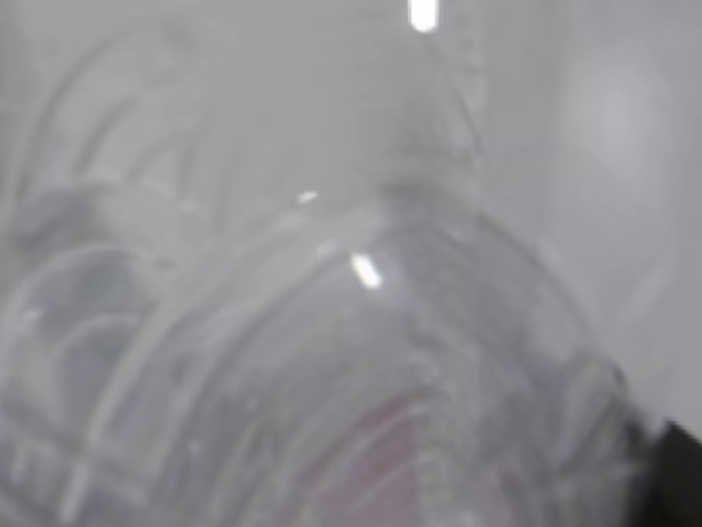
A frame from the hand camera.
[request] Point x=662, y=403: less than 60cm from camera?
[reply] yes
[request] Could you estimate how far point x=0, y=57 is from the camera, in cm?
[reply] Close to 26.5cm.
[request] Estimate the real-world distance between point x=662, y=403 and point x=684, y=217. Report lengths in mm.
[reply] I'd say 77mm.
